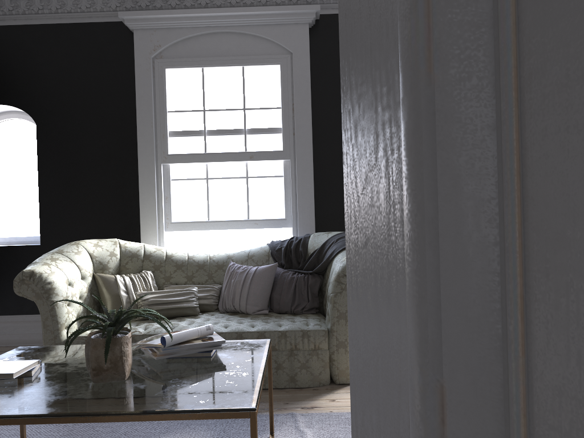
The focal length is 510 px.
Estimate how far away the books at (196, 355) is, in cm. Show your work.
Opposite edges: (144, 353), (216, 353)
Real span ≈ 36.9 cm
Span in the image = 216 - 144 = 72 px
Depth = focal length · real span / span in the image = 510 · 36.9 / 72 = 261.4 cm
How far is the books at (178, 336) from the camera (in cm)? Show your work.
Opposite edges: (133, 347), (213, 330)
Real span ≈ 42.2 cm
Span in the image = √((213 - 133)² + (347 - 330)²) = 82 px
Depth = focal length · real span / span in the image = 510 · 42.2 / 82 = 262.5 cm
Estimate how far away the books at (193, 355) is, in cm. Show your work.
Opposite edges: (166, 358), (217, 351)
Real span ≈ 26.0 cm
Span in the image = √((217 - 166)² + (358 - 351)²) = 51 px
Depth = focal length · real span / span in the image = 510 · 26.0 / 51 = 260.0 cm
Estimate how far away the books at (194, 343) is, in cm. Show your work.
Opposite edges: (161, 352), (221, 336)
Real span ≈ 31.8 cm
Span in the image = √((221 - 161)² + (352 - 336)²) = 62 px
Depth = focal length · real span / span in the image = 510 · 31.8 / 62 = 261.6 cm
